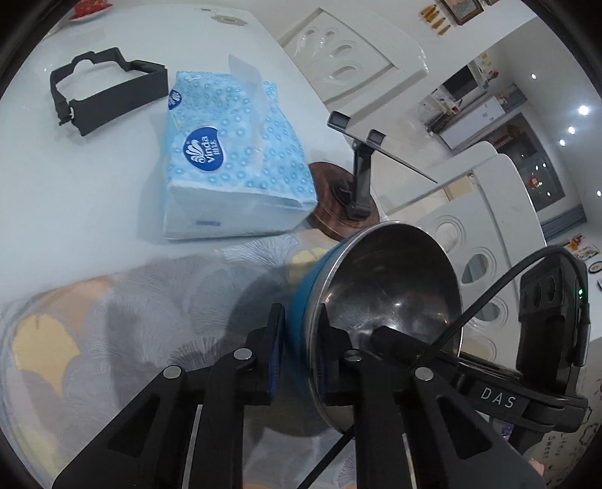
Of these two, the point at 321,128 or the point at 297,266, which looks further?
the point at 321,128

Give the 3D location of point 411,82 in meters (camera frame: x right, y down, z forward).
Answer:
(0.180, -0.267, 0.262)

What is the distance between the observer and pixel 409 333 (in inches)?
5.74

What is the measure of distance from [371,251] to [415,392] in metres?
0.09

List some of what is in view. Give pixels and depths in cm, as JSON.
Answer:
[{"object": "bowl", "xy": [376, 293], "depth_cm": 15.0}, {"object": "tissue pack", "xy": [230, 158], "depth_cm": 11.1}, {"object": "patterned mat", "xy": [151, 301], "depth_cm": 10.3}]

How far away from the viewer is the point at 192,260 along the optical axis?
0.410ft

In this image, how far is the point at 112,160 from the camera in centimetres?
12.2

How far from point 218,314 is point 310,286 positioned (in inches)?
2.29

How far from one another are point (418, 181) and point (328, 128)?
0.14m

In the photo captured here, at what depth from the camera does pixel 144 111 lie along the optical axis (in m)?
0.15

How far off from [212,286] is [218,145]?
78mm

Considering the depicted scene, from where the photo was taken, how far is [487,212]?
222mm

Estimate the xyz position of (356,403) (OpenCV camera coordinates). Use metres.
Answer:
(0.019, 0.049, 0.062)

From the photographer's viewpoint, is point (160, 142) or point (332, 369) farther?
point (160, 142)

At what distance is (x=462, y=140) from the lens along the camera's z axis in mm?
3566

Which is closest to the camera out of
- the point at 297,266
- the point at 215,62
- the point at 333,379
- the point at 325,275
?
the point at 333,379

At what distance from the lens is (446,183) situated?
25.7cm

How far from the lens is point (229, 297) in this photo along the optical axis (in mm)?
127
